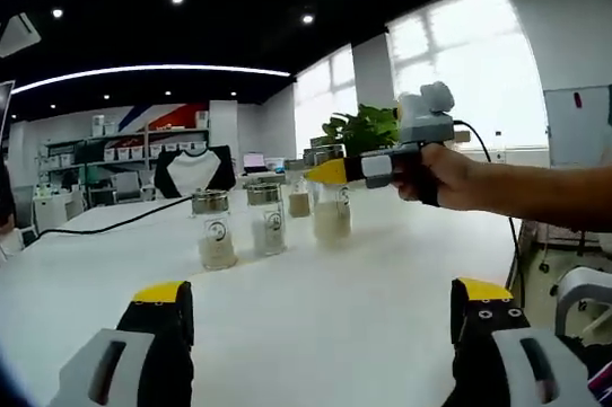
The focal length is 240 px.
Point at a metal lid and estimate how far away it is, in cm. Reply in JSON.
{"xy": [262, 193], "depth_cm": 28.2}
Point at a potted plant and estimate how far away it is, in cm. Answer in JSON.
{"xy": [367, 131], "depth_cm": 96.1}
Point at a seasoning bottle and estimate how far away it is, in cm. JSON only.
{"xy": [209, 203], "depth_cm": 23.6}
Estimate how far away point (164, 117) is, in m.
4.283
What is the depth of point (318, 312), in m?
0.160
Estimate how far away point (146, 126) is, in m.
3.759
